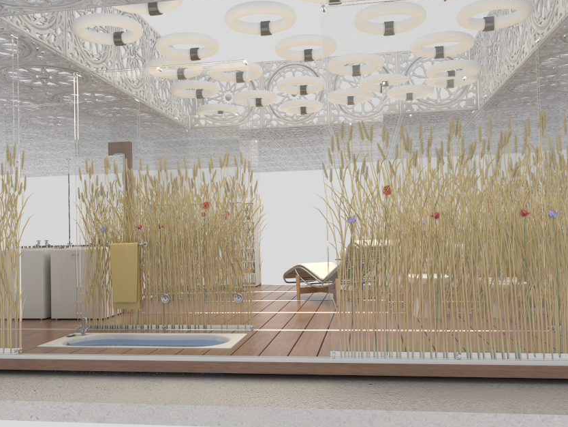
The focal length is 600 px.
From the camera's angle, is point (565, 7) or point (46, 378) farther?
point (46, 378)

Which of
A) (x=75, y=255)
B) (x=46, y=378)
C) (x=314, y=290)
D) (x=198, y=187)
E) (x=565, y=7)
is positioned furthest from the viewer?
(x=314, y=290)

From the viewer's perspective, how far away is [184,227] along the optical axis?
5.87 meters

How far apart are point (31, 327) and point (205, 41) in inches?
140

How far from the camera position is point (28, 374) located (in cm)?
480

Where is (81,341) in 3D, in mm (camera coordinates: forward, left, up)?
(5567, 1892, -1193)

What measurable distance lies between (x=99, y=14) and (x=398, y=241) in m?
3.67

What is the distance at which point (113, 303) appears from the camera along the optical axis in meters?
5.89

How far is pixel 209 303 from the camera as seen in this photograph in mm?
5813

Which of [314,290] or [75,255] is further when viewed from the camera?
[314,290]

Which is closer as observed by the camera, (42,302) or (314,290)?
(42,302)

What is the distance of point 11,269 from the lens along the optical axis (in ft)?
15.6

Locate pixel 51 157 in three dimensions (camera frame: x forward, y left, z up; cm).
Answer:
(742, 290, 69)

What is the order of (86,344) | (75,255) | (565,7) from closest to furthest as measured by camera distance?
(565,7), (86,344), (75,255)

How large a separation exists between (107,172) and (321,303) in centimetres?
329

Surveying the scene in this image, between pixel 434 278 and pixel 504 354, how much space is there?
0.69 meters

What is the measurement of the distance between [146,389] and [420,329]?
1.99 m

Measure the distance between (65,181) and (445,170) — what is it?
16.1 ft

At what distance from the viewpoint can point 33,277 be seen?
6.80m

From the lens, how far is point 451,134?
171 inches

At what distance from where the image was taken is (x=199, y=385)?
4340 millimetres

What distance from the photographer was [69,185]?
7.36 meters

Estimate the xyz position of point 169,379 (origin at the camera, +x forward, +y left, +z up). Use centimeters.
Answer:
(454, 86, -126)
